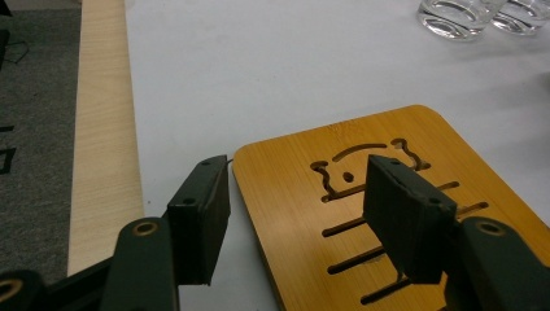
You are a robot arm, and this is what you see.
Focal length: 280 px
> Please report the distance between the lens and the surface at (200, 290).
Approximately 0.117 m
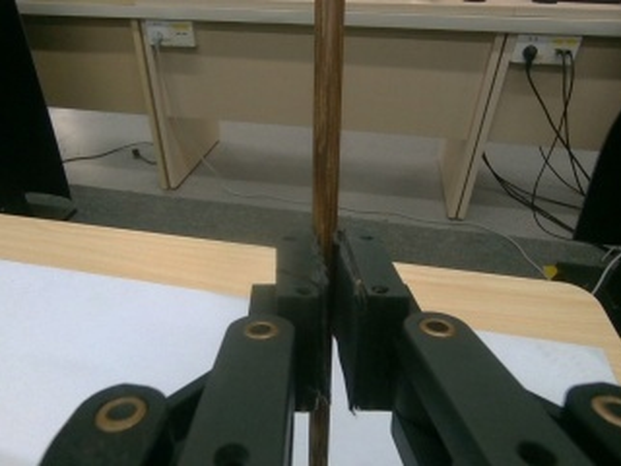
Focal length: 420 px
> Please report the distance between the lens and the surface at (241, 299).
Approximately 0.359 m
